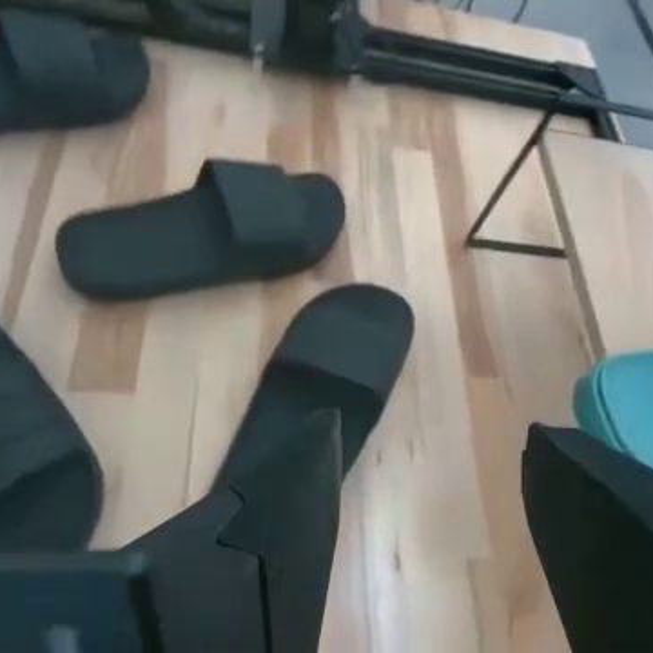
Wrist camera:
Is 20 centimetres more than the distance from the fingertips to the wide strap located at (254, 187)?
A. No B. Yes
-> A
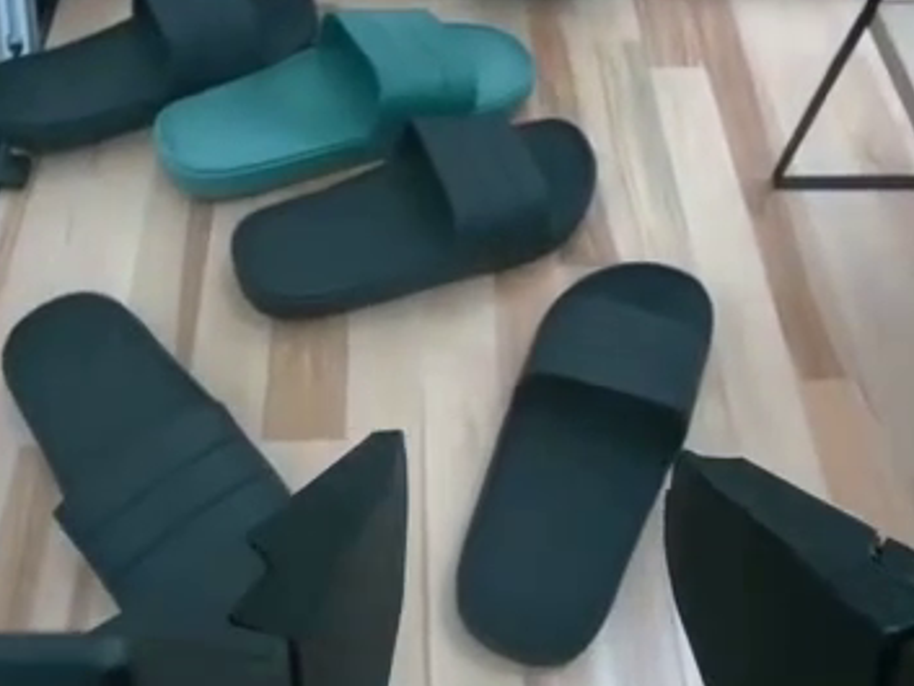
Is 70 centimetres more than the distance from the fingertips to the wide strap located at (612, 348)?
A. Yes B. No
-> A
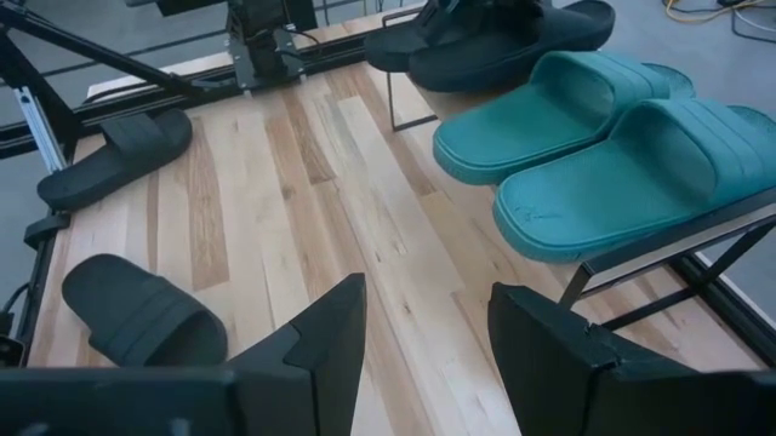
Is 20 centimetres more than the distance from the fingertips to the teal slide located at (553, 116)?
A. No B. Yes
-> A
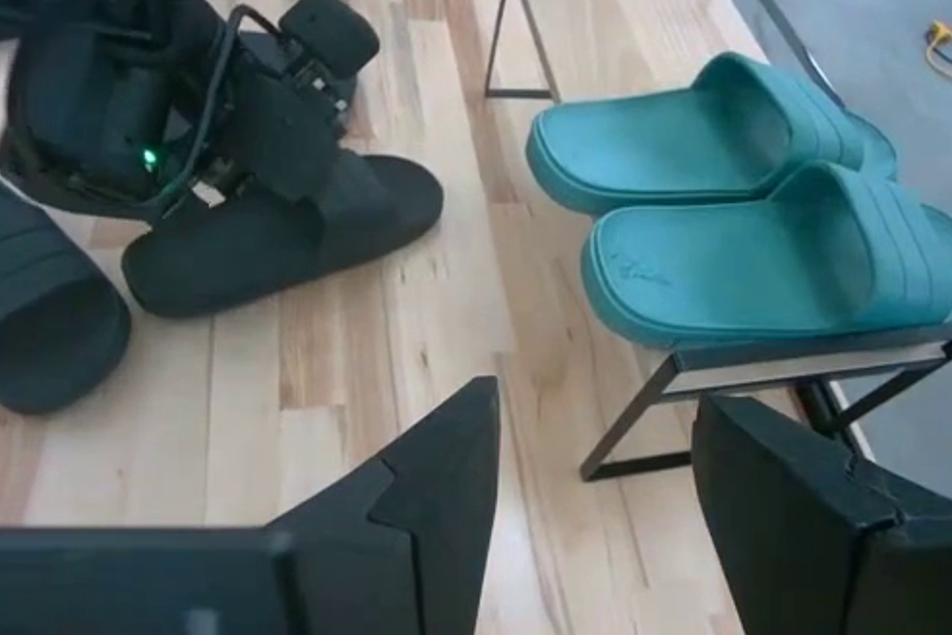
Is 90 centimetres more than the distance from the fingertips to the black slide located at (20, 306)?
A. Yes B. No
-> A
